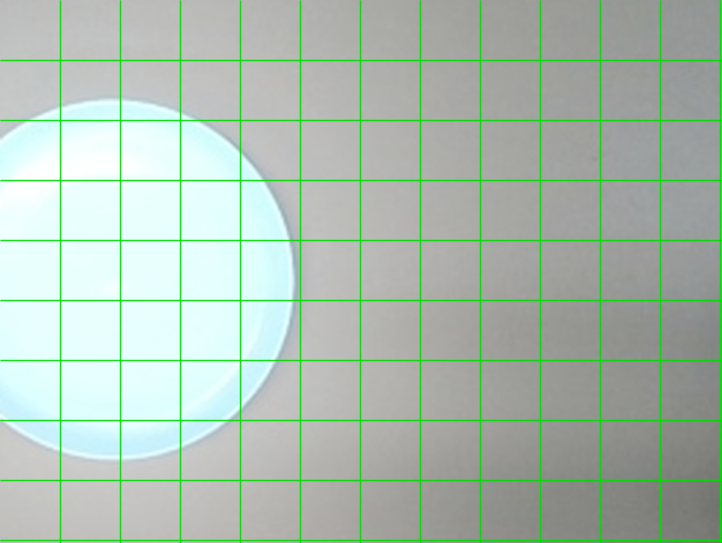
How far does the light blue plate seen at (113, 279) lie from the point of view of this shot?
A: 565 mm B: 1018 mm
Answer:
A
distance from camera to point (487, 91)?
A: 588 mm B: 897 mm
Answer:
A
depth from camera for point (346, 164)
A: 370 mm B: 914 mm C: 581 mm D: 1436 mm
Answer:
C
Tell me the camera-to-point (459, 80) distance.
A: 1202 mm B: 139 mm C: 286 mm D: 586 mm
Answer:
D
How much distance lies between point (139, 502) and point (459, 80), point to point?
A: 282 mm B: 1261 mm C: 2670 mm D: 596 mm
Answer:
A
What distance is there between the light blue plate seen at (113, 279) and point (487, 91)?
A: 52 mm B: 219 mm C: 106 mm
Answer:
B
